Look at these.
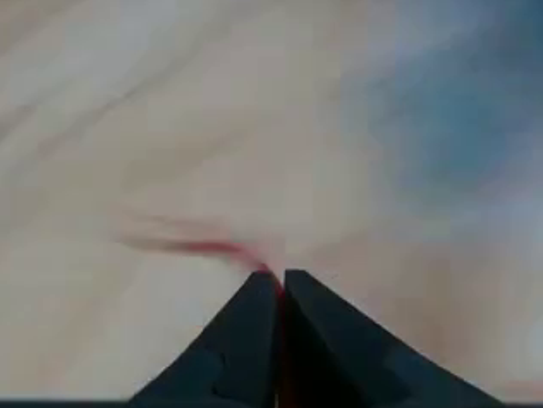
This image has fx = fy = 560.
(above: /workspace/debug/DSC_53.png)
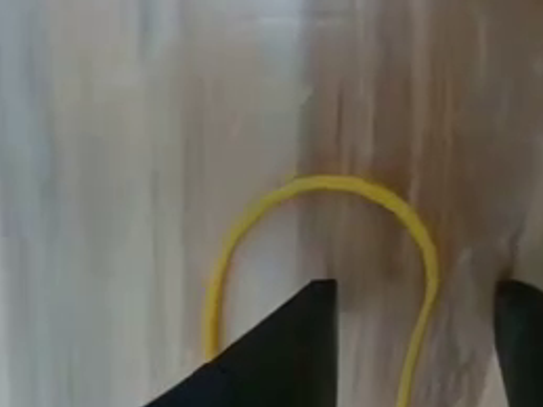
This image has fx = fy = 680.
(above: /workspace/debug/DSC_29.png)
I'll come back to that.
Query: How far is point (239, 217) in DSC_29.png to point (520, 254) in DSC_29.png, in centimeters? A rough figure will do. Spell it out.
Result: Four centimetres.
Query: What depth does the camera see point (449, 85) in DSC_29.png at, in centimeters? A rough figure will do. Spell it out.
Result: Eight centimetres.
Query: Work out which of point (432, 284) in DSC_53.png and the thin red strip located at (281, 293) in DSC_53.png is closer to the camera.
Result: The thin red strip located at (281, 293) in DSC_53.png.
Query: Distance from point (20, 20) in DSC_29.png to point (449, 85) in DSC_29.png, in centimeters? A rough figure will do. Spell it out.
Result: Six centimetres.
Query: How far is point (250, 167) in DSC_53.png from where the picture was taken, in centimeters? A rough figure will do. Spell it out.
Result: Twenty-four centimetres.
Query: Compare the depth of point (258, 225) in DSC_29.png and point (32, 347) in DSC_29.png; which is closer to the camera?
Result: Point (258, 225) in DSC_29.png.
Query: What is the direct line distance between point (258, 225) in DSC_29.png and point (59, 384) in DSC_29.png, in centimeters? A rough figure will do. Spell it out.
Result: Five centimetres.
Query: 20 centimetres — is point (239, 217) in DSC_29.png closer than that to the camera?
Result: Yes.
